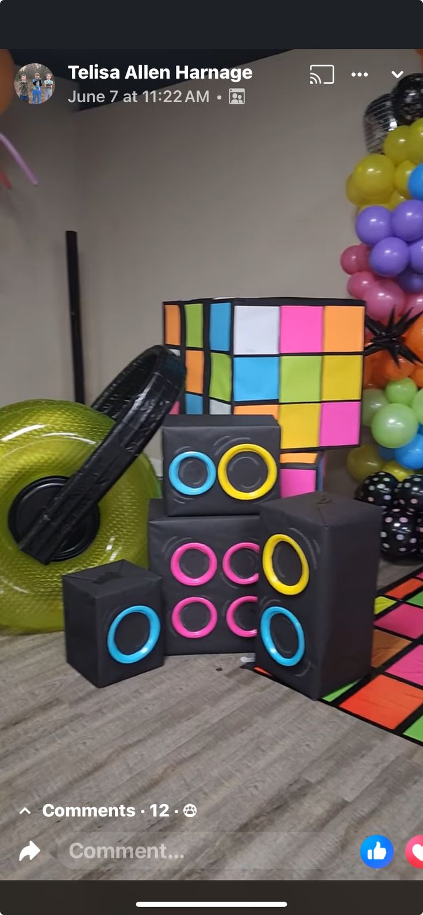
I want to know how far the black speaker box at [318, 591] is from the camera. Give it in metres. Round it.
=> 2.68 metres
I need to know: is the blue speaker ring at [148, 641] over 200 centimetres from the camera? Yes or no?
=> yes
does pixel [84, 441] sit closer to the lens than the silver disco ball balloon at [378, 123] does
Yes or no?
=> yes
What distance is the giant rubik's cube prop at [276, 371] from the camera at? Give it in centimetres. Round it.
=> 331 centimetres
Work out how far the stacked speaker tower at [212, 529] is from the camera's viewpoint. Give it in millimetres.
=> 2994 millimetres
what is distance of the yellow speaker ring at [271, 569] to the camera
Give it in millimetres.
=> 2858 millimetres
